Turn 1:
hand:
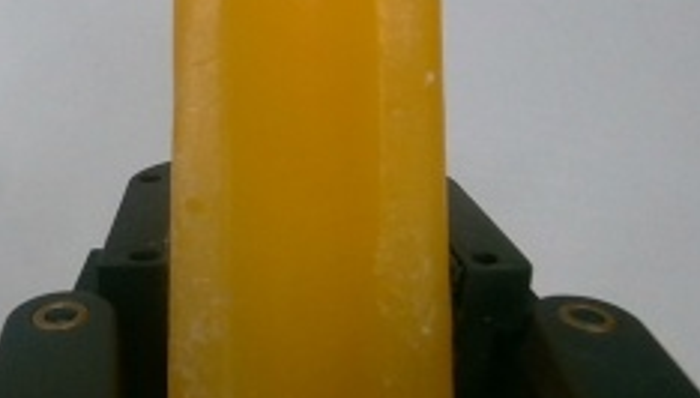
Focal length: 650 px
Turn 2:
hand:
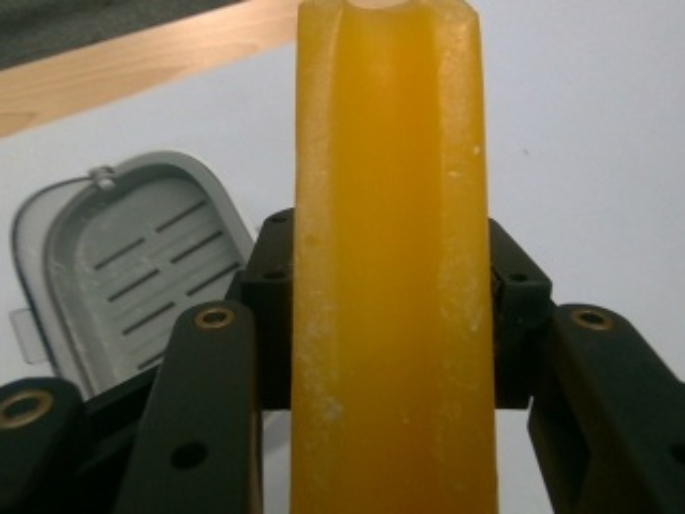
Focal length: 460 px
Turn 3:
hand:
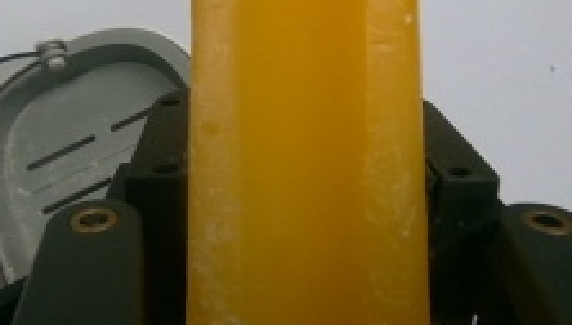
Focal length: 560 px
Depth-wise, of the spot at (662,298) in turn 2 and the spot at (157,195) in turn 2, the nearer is the spot at (157,195) in turn 2.
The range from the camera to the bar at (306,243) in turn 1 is 7 cm.
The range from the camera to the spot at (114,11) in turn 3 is 24 cm.
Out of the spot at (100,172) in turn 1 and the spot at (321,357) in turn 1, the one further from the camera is the spot at (100,172) in turn 1.
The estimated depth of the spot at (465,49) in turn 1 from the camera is 25 cm.
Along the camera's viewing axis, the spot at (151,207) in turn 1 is 10 cm out.
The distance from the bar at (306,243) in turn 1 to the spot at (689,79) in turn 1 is 24 cm.
